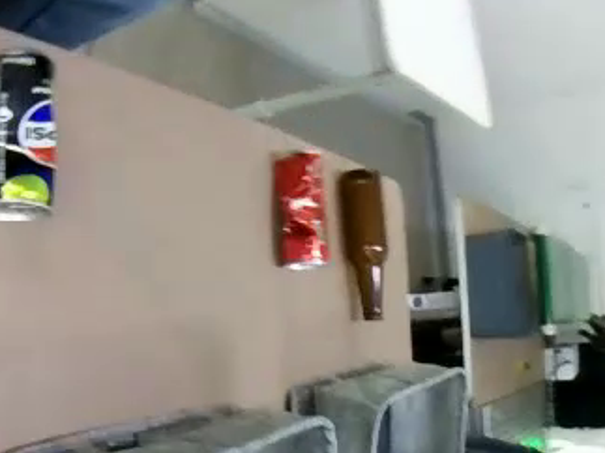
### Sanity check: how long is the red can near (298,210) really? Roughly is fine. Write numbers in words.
Twelve centimetres

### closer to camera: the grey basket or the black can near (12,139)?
The black can

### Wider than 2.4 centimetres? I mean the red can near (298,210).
Yes

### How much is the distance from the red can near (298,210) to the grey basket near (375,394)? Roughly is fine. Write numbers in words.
Twenty-one centimetres

